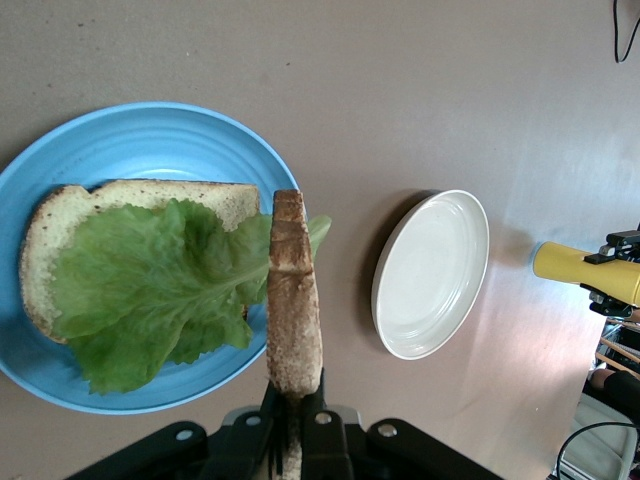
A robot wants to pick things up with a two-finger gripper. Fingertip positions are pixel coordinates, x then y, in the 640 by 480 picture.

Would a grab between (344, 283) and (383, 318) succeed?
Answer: No

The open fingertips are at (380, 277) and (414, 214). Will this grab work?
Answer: No

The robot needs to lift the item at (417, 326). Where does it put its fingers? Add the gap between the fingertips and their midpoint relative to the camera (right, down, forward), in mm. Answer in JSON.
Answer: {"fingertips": [[391, 207], [420, 254]], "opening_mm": 84, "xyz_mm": [90, -13, 419]}

